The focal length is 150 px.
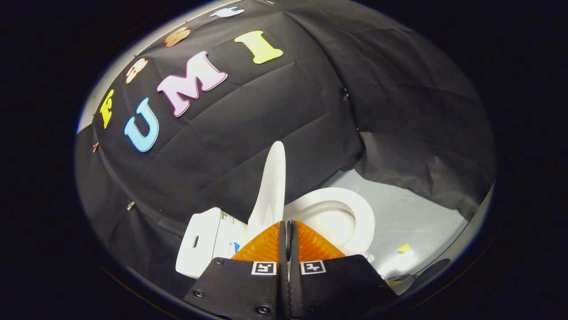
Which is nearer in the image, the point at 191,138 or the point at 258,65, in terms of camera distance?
the point at 258,65

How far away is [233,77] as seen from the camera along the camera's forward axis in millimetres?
533

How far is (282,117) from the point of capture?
0.679 metres

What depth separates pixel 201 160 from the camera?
674 millimetres

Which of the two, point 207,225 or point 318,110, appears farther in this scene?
point 318,110

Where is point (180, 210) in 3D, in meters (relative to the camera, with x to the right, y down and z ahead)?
(-0.761, 0.358, 0.774)

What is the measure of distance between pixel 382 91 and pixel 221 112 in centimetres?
80.9

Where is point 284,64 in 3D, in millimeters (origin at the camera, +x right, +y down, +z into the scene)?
(-17, -579, 554)

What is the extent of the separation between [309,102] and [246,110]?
1.057 ft

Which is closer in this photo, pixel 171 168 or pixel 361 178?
pixel 171 168

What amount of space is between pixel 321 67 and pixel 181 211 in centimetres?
136.6

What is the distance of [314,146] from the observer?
798 mm

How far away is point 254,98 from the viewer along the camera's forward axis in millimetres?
607

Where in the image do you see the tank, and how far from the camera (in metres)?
[202,240], 0.343 metres

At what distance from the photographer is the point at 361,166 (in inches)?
37.68

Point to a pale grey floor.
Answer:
[412,214]

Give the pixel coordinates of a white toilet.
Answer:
[341, 214]

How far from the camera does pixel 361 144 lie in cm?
91.2

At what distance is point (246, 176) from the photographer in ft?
2.542

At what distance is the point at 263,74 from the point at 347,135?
0.624 metres
